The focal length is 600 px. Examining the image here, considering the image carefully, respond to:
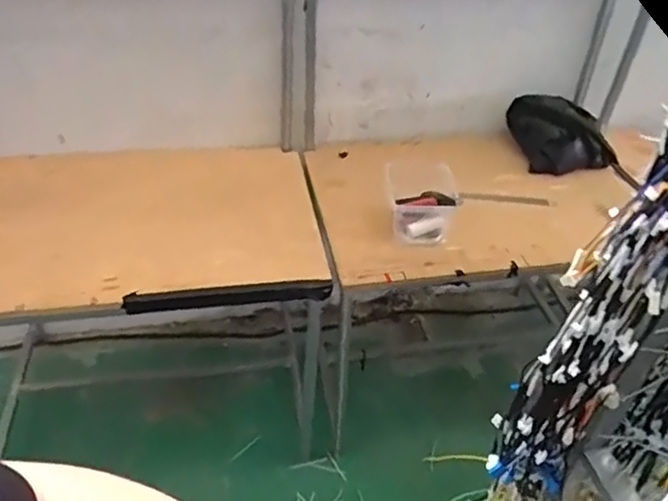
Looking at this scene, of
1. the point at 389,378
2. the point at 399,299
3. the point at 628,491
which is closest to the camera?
the point at 628,491

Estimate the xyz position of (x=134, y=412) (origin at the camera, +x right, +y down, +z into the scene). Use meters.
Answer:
(-0.571, 0.464, 1.731)

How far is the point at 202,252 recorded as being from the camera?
1.520 m

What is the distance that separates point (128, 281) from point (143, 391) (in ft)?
1.591

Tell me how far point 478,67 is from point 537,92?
196 mm

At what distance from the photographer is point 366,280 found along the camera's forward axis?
133.3cm

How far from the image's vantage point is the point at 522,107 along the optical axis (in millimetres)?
1775

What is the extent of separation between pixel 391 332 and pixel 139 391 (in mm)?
839

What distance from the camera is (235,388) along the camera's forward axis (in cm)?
180.9

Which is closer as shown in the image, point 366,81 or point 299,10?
point 299,10

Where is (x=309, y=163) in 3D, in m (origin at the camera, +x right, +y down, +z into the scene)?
(-0.071, -0.250, 1.731)

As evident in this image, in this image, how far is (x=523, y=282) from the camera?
233.4 centimetres

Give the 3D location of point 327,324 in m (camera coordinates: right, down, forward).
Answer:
(-0.023, 0.250, 2.034)

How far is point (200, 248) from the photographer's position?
154.1cm

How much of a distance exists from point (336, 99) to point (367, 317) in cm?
84.1

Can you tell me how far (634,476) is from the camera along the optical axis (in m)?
1.032

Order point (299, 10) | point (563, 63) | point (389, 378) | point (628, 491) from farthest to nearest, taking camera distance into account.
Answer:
point (389, 378) > point (563, 63) > point (299, 10) > point (628, 491)

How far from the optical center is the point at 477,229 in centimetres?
150.4

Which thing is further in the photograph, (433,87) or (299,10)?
(433,87)

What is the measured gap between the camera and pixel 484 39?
1.674 metres

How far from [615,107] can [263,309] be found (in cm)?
128.3

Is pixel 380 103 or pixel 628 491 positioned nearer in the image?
pixel 628 491

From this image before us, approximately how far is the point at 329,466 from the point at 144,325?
0.766 meters
